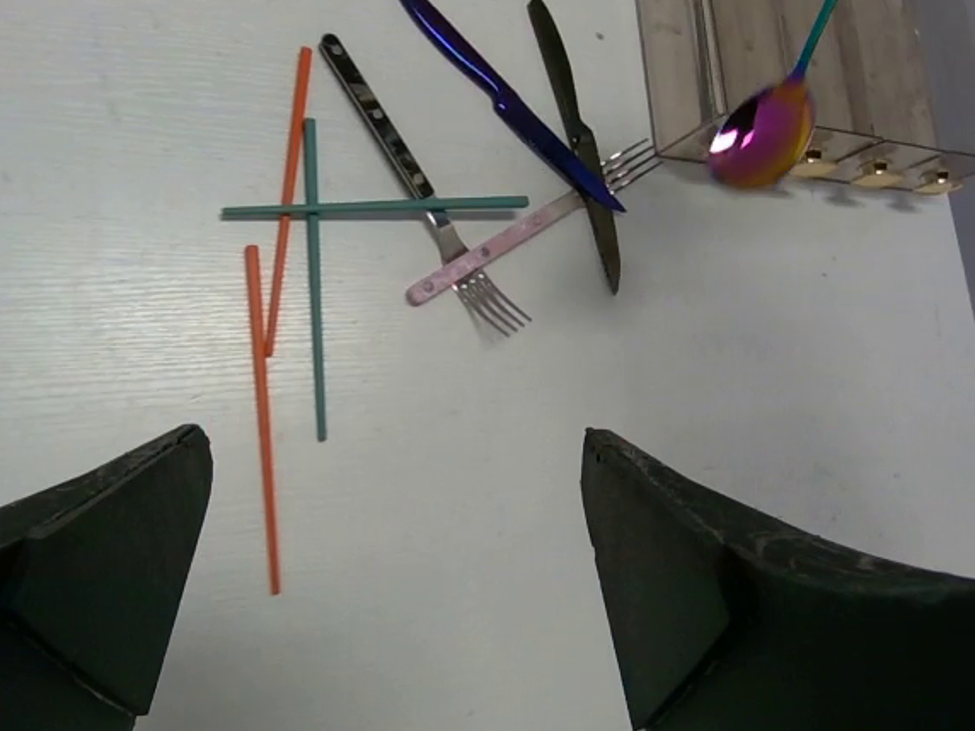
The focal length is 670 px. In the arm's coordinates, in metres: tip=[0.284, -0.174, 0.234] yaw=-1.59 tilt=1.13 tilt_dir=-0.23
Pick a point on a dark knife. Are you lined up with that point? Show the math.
Dark knife: pixel (432, 21)
Going straight down, the gripper lands at: (236, 476)
Gap right in the picture ≈ 0.104 m
Gap up in the picture ≈ 0.293 m
Picture right, in the arm's axes = (cos(yaw), sin(yaw)) = (cos(-1.59), sin(-1.59)) = (-0.019, -1.000)
Picture up, in the arm's axes = (-sin(yaw), cos(yaw)) = (1.000, -0.019)
Move = gap right × picture right + gap up × picture up = 0.104 × (-0.019, -1.000) + 0.293 × (1.000, -0.019) = (0.291, -0.110) m
Target = tip + move = (0.284, -0.174) + (0.291, -0.110) = (0.575, -0.284) m
Length of the move = √(0.291² + (-0.110)²) = 0.311 m
Lined up (within 0.02 m)? 0.311 ≥ 0.02, so no
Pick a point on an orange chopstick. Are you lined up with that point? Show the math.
Orange chopstick: pixel (305, 53)
Going straight down, the gripper lands at: (236, 476)
Gap right in the picture ≈ 0.024 m
Gap up in the picture ≈ 0.249 m
Picture right, in the arm's axes = (cos(yaw), sin(yaw)) = (cos(-1.59), sin(-1.59)) = (-0.019, -1.000)
Picture up, in the arm's axes = (-sin(yaw), cos(yaw)) = (1.000, -0.019)
Move = gap right × picture right + gap up × picture up = 0.024 × (-0.019, -1.000) + 0.249 × (1.000, -0.019) = (0.249, -0.029) m
Target = tip + move = (0.284, -0.174) + (0.249, -0.029) = (0.533, -0.203) m
Length of the move = √(0.249² + (-0.029)²) = 0.251 m
Lined up (within 0.02 m)? 0.251 ≥ 0.02, so no
